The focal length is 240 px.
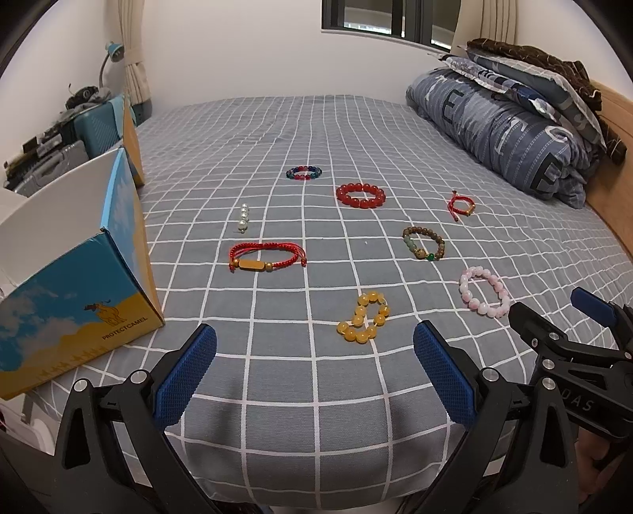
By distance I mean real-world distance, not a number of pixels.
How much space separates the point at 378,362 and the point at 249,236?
0.202 m

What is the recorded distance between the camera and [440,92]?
28.93 inches

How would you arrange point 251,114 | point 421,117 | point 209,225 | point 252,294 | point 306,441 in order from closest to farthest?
point 306,441, point 252,294, point 209,225, point 251,114, point 421,117

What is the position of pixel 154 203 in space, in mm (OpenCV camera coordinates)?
(-280, -98, 348)

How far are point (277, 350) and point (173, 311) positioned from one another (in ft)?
0.374

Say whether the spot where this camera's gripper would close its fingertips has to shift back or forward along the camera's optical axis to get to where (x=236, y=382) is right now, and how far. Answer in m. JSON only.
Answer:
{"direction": "forward", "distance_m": 0.025}

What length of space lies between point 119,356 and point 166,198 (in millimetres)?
293

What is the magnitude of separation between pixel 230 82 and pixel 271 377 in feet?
4.370

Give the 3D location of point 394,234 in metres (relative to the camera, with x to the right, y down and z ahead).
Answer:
(0.102, -0.032, 0.298)

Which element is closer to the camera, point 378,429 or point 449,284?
point 378,429

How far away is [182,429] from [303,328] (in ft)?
0.426

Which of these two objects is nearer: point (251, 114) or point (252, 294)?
point (252, 294)

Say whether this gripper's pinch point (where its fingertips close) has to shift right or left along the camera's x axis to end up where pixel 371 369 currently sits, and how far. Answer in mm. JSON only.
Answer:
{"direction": "right", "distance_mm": 43}

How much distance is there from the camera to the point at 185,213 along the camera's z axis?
320mm

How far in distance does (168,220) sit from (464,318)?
0.396 metres

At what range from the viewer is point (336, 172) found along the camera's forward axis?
447 mm

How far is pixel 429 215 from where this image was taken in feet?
1.114

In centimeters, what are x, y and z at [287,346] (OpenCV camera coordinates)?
(-2.2, 6.9, 18.3)

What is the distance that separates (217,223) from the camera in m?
0.301

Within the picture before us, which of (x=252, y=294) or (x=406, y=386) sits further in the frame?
(x=252, y=294)

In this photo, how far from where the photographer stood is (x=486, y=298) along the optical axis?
226 millimetres

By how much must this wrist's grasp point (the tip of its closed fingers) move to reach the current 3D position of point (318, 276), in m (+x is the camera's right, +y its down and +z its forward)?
(0.003, -0.017, 0.112)

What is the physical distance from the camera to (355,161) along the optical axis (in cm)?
51.6

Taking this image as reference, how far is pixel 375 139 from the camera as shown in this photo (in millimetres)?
692

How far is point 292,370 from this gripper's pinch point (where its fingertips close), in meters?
0.062

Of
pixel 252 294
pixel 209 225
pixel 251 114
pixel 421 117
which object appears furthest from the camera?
pixel 421 117

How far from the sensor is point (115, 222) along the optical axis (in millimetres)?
137
